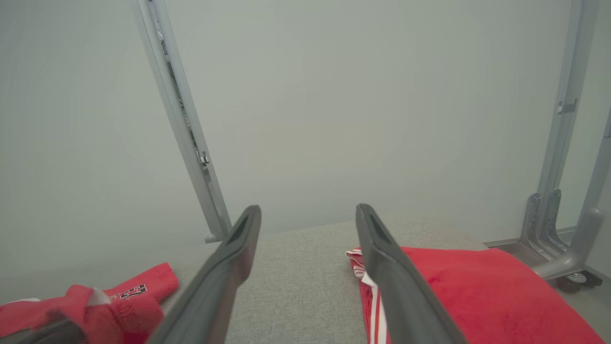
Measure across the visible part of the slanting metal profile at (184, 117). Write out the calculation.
Real size ≈ 7.5 cm
Edges: (170, 122), (196, 114)
Size in the image = √((196 - 170)² + (122 - 114)²) = 27 px
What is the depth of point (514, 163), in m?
0.657
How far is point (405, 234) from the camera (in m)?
0.367
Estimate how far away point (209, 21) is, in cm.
57.2
